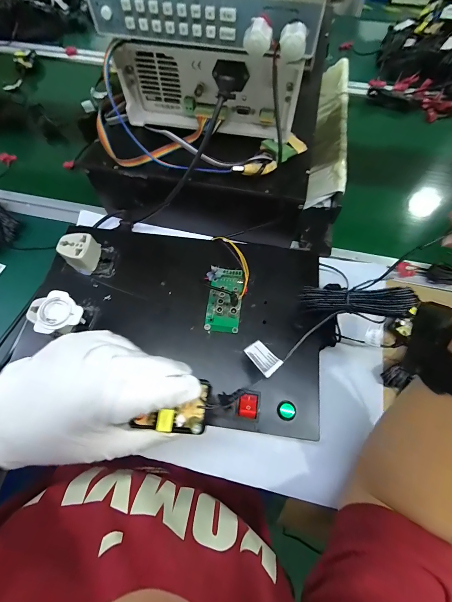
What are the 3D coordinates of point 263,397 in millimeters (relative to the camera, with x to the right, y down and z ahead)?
(40, 103, 297)

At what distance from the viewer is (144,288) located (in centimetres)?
35.4

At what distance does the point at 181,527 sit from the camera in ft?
0.827

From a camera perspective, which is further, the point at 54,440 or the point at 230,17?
the point at 230,17

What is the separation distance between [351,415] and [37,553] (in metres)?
0.307

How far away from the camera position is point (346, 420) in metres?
0.321

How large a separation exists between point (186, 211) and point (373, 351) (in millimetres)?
335

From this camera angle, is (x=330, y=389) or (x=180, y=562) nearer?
(x=180, y=562)

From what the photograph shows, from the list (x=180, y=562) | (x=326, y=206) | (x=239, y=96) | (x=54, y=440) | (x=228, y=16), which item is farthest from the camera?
(x=326, y=206)

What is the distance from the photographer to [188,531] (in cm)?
25.0

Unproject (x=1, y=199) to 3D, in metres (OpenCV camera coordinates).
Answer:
(-0.390, -0.176, 0.484)

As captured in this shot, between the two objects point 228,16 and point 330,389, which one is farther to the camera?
point 330,389

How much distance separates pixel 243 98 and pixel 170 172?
0.126m

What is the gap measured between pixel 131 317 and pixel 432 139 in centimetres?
67.1

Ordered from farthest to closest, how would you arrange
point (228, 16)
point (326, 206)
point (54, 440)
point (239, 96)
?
point (326, 206), point (239, 96), point (228, 16), point (54, 440)

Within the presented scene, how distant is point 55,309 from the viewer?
0.974 feet

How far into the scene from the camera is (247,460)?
332mm

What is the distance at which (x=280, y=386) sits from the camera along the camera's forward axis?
30.1 cm

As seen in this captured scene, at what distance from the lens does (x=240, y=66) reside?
30.8 centimetres

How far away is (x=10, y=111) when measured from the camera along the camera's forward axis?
614mm

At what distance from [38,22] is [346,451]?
1133 mm

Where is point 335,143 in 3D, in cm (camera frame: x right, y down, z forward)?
(18.2, -26.1, 46.1)

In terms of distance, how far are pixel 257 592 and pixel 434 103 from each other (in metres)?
0.829
